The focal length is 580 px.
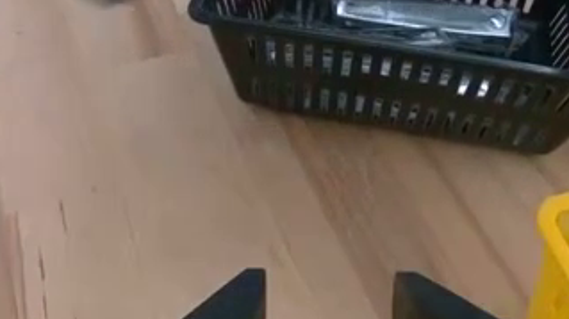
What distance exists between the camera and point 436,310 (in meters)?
0.09

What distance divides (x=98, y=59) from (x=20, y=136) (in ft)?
0.17

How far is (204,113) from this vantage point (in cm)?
24.6

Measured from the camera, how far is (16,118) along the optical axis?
243 millimetres

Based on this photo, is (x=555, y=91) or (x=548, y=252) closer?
(x=548, y=252)

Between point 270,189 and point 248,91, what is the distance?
1.67 inches

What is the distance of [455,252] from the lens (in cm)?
20.5

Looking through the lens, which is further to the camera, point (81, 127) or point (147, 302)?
point (81, 127)

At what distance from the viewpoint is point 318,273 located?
0.654 feet

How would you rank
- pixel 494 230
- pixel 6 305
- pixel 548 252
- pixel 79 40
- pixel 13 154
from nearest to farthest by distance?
pixel 548 252
pixel 6 305
pixel 494 230
pixel 13 154
pixel 79 40

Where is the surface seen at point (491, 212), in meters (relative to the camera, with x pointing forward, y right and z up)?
(0.216, 0.078, -0.020)

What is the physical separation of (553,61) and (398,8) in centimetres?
7.3

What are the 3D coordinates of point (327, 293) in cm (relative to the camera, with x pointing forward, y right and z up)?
(19.4, 1.4, -4.5)

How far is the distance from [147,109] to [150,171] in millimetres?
34

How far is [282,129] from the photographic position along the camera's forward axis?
242 millimetres

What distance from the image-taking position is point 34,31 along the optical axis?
27.9 centimetres

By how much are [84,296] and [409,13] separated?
0.605 feet

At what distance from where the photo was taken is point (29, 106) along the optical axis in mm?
248

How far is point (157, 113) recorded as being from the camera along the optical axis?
0.25 metres

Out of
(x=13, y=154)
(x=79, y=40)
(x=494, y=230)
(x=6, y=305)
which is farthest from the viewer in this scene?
(x=79, y=40)

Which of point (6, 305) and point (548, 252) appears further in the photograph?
point (6, 305)

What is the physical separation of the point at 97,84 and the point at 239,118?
0.07 meters

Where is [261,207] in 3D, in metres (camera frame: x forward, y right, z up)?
(0.217, -0.009, -0.018)
